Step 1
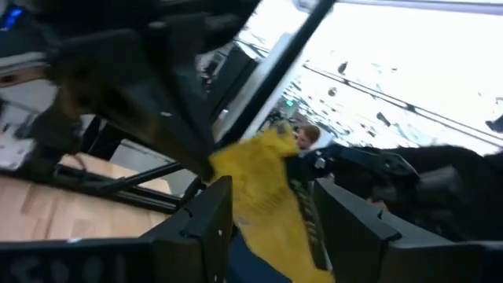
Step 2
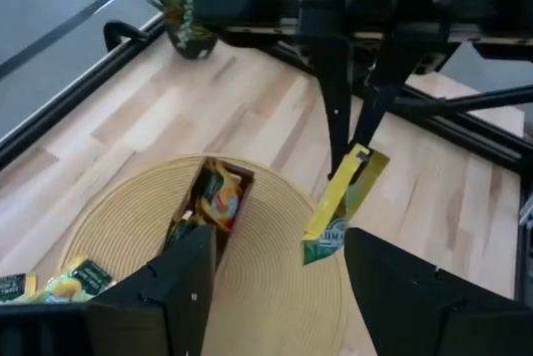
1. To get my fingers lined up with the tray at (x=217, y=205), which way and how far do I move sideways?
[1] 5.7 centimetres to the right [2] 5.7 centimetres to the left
2
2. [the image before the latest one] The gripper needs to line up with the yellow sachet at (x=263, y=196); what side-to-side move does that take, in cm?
0.5 centimetres to the left
